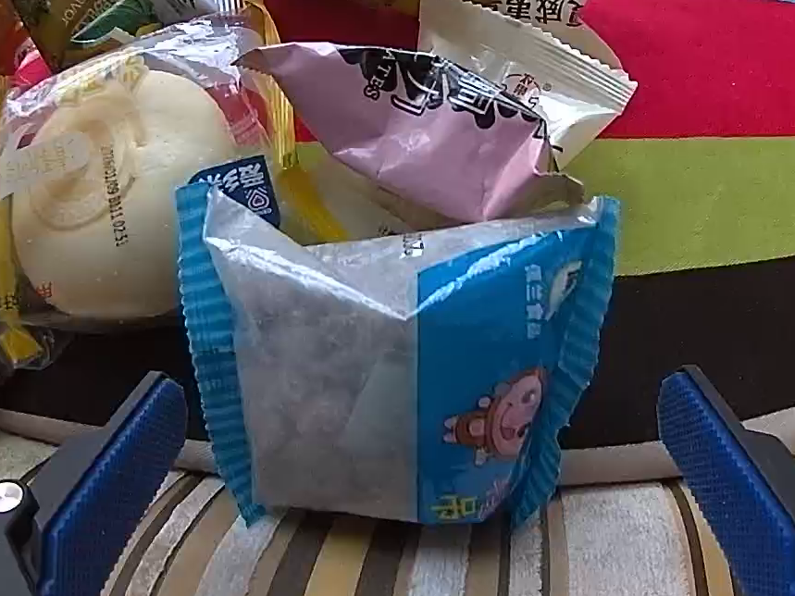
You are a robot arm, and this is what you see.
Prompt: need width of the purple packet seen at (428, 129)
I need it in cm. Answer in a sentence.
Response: That'd be about 3.1cm.

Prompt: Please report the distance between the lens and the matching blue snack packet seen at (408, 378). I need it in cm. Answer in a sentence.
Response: That's 9.4cm.

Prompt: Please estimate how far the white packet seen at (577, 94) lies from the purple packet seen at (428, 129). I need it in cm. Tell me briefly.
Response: Straight line: 4.9cm.

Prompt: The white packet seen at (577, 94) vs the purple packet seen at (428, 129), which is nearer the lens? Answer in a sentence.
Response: That would be the purple packet.

